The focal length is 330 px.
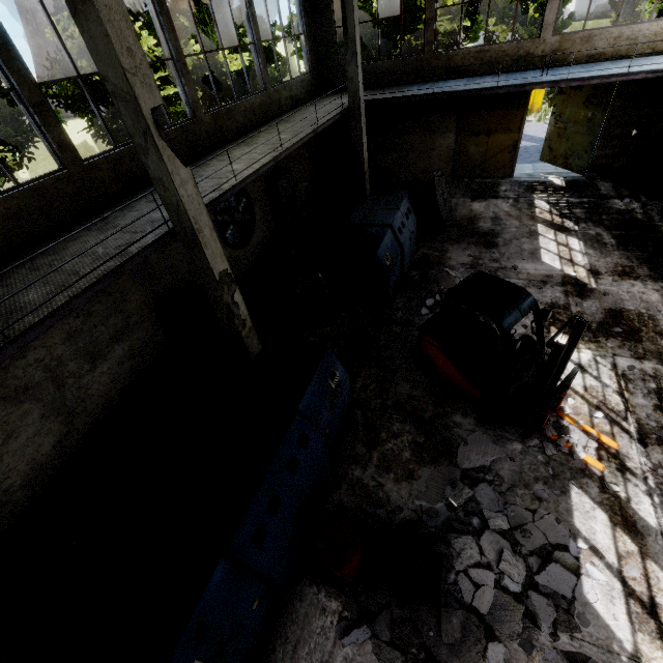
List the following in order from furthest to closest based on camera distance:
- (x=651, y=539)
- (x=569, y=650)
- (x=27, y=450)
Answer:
1. (x=27, y=450)
2. (x=651, y=539)
3. (x=569, y=650)

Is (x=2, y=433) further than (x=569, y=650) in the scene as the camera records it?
Yes

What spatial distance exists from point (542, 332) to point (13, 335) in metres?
8.23

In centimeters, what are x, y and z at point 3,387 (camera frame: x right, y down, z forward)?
(-602, 104, 608)

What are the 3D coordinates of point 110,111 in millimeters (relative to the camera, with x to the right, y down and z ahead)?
(-9502, -9458, 14242)

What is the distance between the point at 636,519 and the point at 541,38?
15.4 m

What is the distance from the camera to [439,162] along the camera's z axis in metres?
15.8

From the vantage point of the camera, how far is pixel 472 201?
46.8 ft

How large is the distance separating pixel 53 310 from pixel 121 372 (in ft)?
14.0

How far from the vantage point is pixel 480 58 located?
1292 centimetres

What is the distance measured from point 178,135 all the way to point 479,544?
11.1 metres

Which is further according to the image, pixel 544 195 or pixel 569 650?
pixel 544 195

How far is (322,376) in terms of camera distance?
6168 millimetres

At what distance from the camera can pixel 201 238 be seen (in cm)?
604

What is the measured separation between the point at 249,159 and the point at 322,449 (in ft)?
24.9

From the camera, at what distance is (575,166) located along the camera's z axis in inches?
582

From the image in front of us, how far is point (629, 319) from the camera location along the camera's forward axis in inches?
323

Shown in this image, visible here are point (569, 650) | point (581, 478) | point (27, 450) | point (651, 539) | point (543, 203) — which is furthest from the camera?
point (543, 203)

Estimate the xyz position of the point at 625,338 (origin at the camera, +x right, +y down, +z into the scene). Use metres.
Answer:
(6.91, 0.16, 7.80)

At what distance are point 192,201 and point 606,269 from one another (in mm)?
11205

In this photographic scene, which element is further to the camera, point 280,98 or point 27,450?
point 280,98

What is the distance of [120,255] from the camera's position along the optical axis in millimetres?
5430

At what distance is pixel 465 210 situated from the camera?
13727 millimetres
